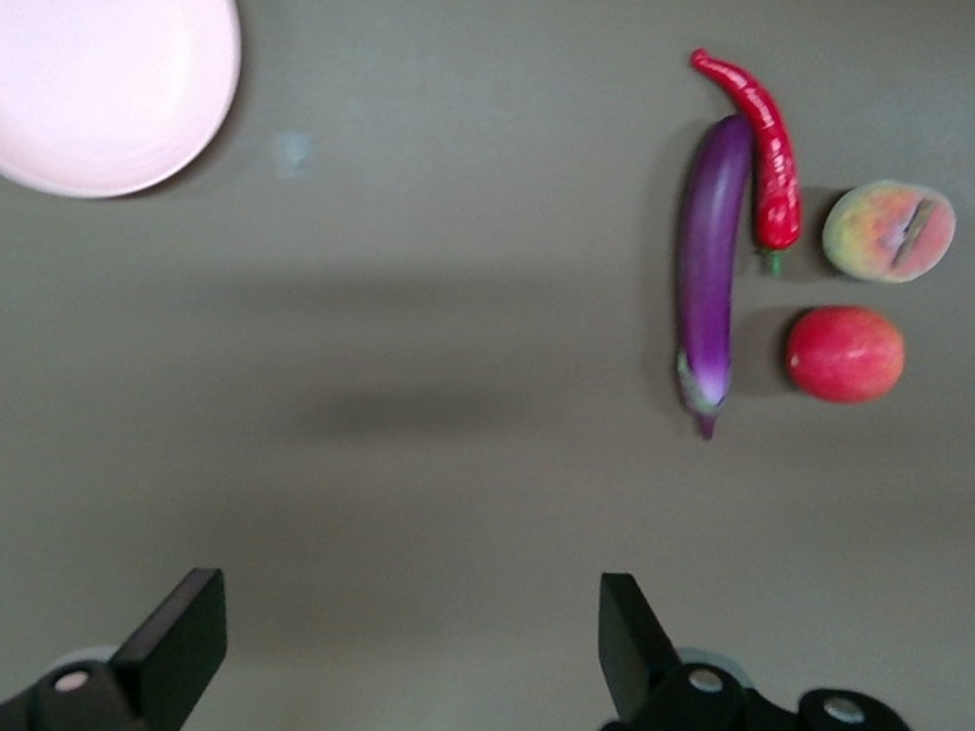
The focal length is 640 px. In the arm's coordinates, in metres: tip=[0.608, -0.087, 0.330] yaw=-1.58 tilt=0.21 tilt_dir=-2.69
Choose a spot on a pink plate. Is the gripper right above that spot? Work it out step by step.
Pink plate: pixel (82, 58)
Going straight down, the gripper lands at: (398, 305)
Error right in the picture: about -0.201 m
Error up in the picture: about 0.176 m
Picture right, in the arm's axes = (cos(yaw), sin(yaw)) = (cos(-1.58), sin(-1.58)) = (-0.009, -1.000)
Picture up, in the arm's axes = (-sin(yaw), cos(yaw)) = (1.000, -0.009)
Move = error right * picture right + error up * picture up = -0.201 * (-0.009, -1.000) + 0.176 * (1.000, -0.009) = (0.178, 0.199) m
New position = tip + move = (0.608, -0.087) + (0.178, 0.199) = (0.786, 0.112) m
Length of the move = sqrt(0.178^2 + 0.199^2) = 0.267 m
Lined up (within 0.02 m)? 0.267 >= 0.02, so no
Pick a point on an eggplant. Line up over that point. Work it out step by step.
Eggplant: pixel (721, 173)
Going straight down, the gripper lands at: (398, 305)
Error right in the picture: about 0.233 m
Error up in the picture: about 0.094 m
Picture right, in the arm's axes = (cos(yaw), sin(yaw)) = (cos(-1.58), sin(-1.58)) = (-0.009, -1.000)
Picture up, in the arm's axes = (-sin(yaw), cos(yaw)) = (1.000, -0.009)
Move = error right * picture right + error up * picture up = 0.233 * (-0.009, -1.000) + 0.094 * (1.000, -0.009) = (0.092, -0.234) m
New position = tip + move = (0.608, -0.087) + (0.092, -0.234) = (0.700, -0.321) m
Length of the move = sqrt(0.092^2 + (-0.234)^2) = 0.251 m
Lined up already (within 0.02 m)? 0.251 >= 0.02, so no
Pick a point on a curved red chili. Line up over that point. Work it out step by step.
Curved red chili: pixel (775, 179)
Going straight down, the gripper lands at: (398, 305)
Error right in the picture: about 0.281 m
Error up in the picture: about 0.088 m
Picture right, in the arm's axes = (cos(yaw), sin(yaw)) = (cos(-1.58), sin(-1.58)) = (-0.009, -1.000)
Picture up, in the arm's axes = (-sin(yaw), cos(yaw)) = (1.000, -0.009)
Move = error right * picture right + error up * picture up = 0.281 * (-0.009, -1.000) + 0.088 * (1.000, -0.009) = (0.085, -0.282) m
New position = tip + move = (0.608, -0.087) + (0.085, -0.282) = (0.693, -0.369) m
Length of the move = sqrt(0.085^2 + (-0.282)^2) = 0.295 m
Lined up already (within 0.02 m)? 0.295 >= 0.02, so no
